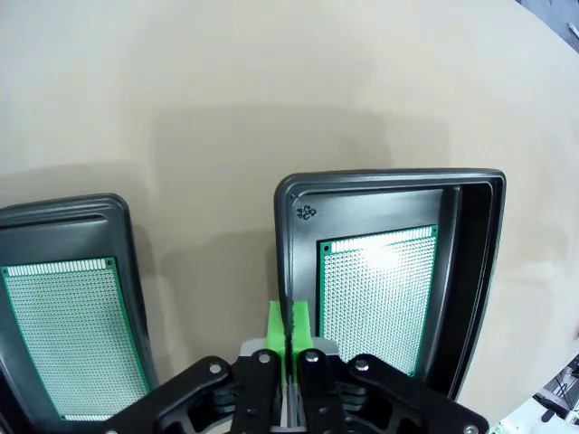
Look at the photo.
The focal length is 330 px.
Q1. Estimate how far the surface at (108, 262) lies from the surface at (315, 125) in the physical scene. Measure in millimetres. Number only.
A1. 143

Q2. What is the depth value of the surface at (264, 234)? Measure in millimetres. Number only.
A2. 191

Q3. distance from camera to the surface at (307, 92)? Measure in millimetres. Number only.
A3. 183

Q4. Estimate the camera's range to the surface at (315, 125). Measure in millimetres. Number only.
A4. 188

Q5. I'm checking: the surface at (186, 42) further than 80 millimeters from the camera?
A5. yes

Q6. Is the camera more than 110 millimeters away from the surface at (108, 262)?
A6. yes

